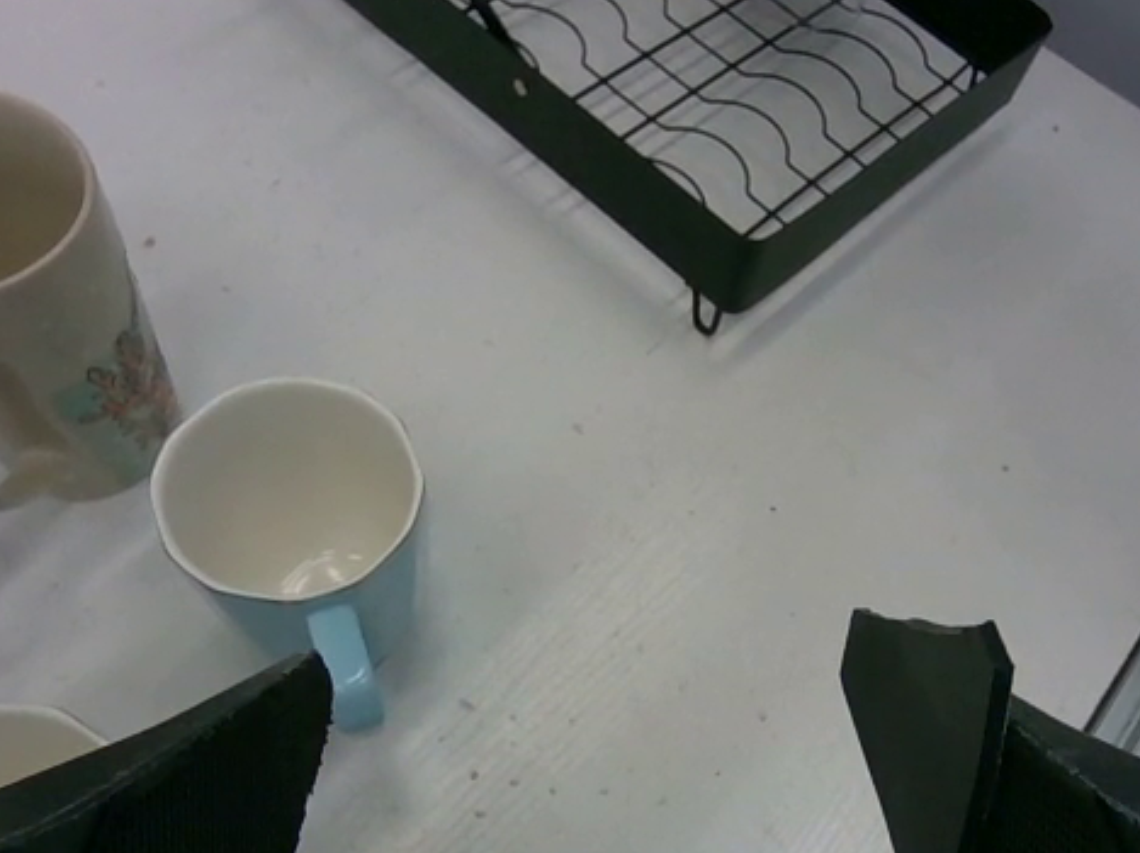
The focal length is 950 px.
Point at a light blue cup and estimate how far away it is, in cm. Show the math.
Position in the image: (288, 492)
Edge pixels: (205, 409), (409, 613)
Apparent size = √((409 - 205)² + (613 - 409)²) = 288 px
Real size ≈ 9.7 cm
Distance from the camera = focal length × real size / apparent size = 950 × 9.7 / 288 = 32.0 cm
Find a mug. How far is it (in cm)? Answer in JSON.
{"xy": [6, 309], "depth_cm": 29.2}
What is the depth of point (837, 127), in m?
0.565
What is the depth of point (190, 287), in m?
0.456
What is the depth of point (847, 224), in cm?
49.9
